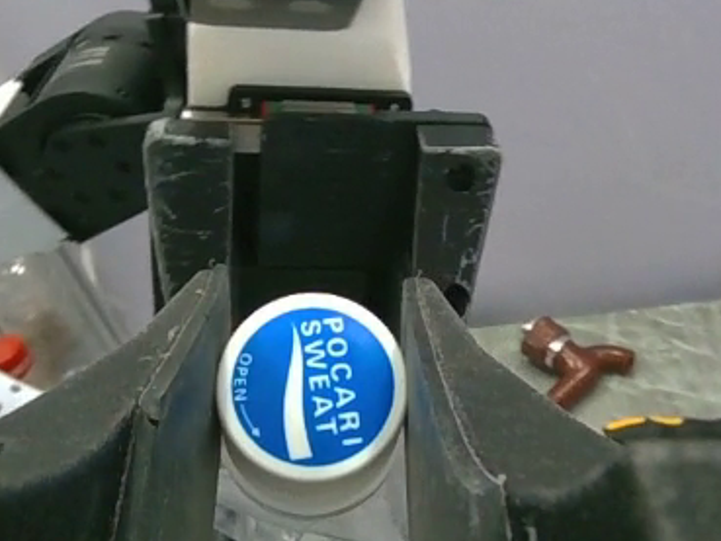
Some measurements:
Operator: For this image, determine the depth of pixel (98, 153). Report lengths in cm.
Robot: ~30.3 cm.
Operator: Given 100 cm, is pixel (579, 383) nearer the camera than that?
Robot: Yes.
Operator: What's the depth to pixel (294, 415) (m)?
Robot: ~0.126 m.
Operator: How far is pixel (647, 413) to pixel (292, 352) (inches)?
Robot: ~23.2 in.
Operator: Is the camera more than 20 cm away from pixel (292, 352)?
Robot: No.
